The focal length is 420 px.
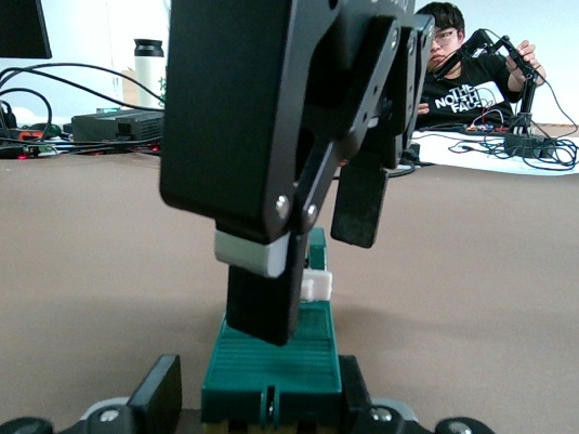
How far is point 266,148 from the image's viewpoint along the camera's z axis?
0.309ft

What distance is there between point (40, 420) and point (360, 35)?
13.8cm

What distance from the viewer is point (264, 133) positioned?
93mm

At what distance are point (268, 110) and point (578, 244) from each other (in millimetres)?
348

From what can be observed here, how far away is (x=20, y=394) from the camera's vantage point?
159 millimetres

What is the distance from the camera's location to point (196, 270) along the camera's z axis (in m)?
0.272

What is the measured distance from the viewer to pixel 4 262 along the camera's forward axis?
0.274 m

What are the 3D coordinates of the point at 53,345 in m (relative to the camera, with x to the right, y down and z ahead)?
(-0.108, 0.059, 0.189)

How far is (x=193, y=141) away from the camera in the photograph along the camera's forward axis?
0.100 metres

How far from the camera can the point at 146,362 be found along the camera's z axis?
0.591ft

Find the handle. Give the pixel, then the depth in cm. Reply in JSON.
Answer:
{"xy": [317, 285], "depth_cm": 15.5}

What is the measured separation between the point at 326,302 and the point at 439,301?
0.102 m

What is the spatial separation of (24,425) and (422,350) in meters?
0.159

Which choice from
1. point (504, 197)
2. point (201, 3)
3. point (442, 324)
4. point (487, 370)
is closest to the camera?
point (201, 3)

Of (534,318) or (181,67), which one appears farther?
(534,318)

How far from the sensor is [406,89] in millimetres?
166

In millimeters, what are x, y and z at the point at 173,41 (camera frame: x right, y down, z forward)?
(-26, -40, 97)

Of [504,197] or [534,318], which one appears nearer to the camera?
[534,318]
